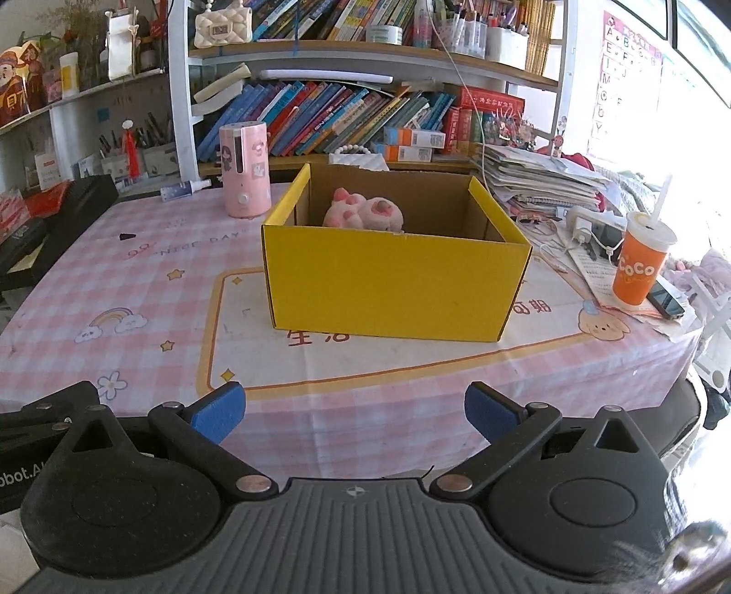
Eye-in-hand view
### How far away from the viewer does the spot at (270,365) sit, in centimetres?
31.1 cm, roughly.

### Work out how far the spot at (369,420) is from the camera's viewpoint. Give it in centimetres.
29.1 cm, roughly.

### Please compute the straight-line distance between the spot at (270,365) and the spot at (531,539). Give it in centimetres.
Just about 29.3 cm.

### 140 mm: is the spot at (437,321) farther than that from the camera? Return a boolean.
true

